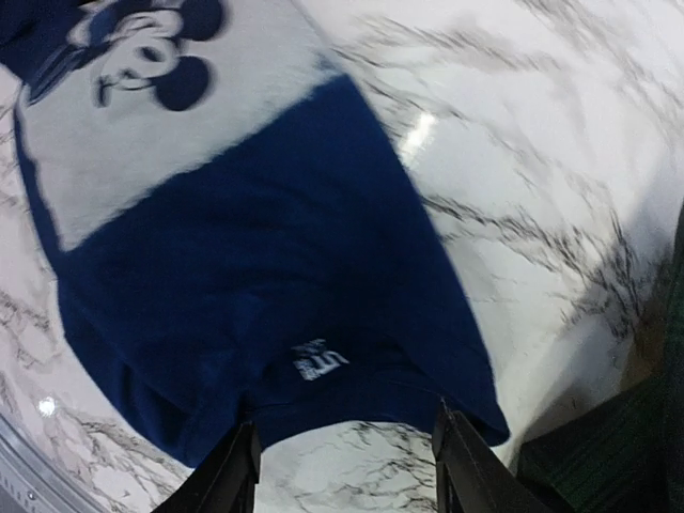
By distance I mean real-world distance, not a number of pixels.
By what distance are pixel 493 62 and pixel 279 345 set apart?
188 mm

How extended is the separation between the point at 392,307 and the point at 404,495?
11.9 centimetres

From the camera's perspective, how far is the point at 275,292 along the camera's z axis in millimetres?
174

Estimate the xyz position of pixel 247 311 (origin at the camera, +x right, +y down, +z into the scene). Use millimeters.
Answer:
(-42, 28, 175)

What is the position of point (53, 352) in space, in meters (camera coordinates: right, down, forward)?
(-0.196, 0.069, 0.201)

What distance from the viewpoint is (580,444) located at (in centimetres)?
13.4

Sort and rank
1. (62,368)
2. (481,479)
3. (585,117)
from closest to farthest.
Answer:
(481,479) → (585,117) → (62,368)

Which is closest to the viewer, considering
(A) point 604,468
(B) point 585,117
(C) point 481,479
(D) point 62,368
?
(C) point 481,479

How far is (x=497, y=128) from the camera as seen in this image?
0.172 m

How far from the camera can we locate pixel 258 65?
14.9 cm

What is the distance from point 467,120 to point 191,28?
0.466 ft

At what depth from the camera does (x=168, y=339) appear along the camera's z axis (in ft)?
0.562

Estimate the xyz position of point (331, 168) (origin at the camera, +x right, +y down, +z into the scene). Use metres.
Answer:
(-0.001, -0.039, 0.163)

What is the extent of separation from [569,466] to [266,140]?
20.6cm

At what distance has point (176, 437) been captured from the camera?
174 millimetres

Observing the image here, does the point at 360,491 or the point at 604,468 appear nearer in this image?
the point at 604,468

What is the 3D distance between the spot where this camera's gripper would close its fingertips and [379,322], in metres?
0.086

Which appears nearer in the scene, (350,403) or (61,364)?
(350,403)

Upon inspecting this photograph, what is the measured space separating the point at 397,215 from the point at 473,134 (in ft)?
0.199

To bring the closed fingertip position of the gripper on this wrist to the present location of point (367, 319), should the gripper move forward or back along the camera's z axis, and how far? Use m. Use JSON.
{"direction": "forward", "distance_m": 0.081}

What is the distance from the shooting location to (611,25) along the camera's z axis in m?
0.161

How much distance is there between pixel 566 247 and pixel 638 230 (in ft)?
0.186

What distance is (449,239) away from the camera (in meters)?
0.177

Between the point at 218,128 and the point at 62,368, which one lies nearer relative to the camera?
the point at 218,128

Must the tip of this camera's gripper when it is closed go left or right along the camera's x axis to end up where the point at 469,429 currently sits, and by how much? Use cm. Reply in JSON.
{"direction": "right", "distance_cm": 3.3}

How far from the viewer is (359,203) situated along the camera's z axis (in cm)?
16.8

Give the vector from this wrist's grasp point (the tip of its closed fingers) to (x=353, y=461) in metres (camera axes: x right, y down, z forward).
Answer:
(0.010, 0.065, 0.093)
